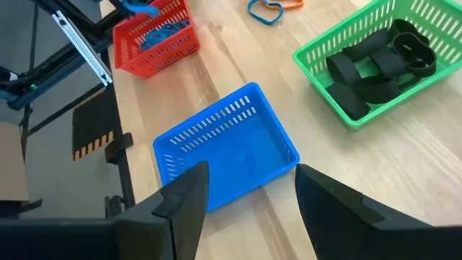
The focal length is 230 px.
### Along the gripper's own up/down axis, how far is the green basket @ (434, 14) from the gripper's pointing line?
(A) 85 mm down (B) 85 mm up
B

### For the next grasp on the green basket @ (434, 14), shift left or shift right?
(A) right (B) left
A

### Distance, please: fingertips to the blue basket @ (233, 136).
(A) 82 mm (B) 51 mm (C) 132 mm (D) 212 mm
D

